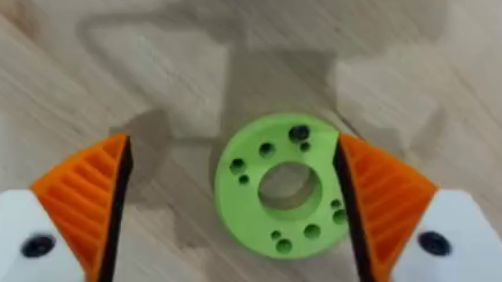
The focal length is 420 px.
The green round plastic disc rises 0.021 m from the table.
